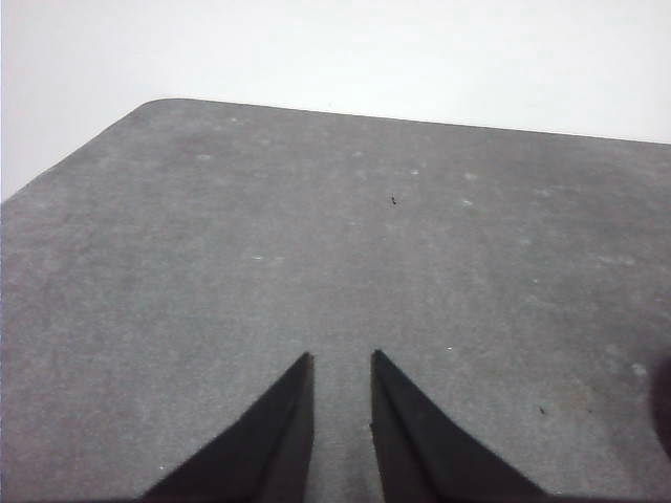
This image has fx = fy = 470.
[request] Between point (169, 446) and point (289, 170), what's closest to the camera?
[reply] point (169, 446)
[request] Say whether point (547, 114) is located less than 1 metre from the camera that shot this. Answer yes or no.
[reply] yes
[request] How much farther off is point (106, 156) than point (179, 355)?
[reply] 0.228 metres
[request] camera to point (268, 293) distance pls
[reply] 0.336 metres
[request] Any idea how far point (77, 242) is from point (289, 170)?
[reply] 0.228 metres
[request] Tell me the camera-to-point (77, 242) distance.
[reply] 0.369 metres
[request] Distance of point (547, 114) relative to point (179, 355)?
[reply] 0.639 metres
